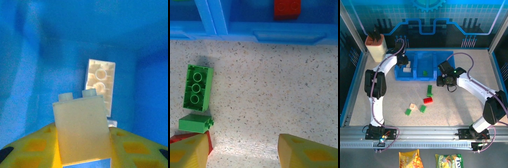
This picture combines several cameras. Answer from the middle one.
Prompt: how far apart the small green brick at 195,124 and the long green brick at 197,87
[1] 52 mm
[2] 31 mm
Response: 1

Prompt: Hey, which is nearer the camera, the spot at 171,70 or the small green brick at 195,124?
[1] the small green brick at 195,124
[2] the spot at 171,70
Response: 1

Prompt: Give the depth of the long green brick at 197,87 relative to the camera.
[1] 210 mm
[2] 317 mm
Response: 1

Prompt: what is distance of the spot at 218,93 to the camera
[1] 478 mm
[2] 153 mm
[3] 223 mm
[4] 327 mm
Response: 3

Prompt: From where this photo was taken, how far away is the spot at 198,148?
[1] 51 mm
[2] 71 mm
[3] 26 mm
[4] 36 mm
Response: 2

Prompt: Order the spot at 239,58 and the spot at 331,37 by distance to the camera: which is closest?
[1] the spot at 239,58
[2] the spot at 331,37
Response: 2

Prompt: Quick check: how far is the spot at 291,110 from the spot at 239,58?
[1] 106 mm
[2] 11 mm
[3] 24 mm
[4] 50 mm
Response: 1

